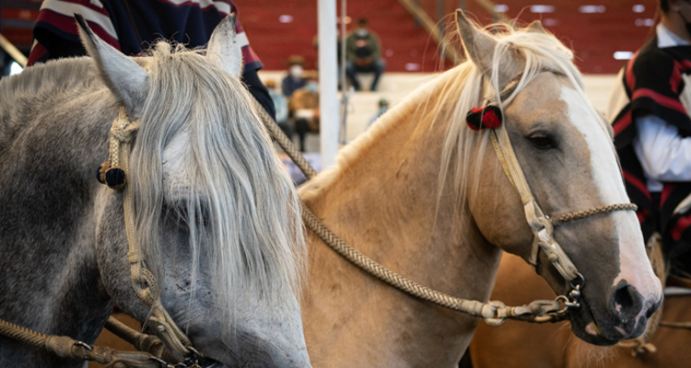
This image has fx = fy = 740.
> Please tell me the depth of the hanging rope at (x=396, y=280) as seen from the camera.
About 1.48 meters
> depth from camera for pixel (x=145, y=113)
About 1.04 meters
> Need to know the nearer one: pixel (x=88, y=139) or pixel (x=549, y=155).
Pixel (x=88, y=139)
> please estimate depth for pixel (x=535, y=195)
About 1.41 meters
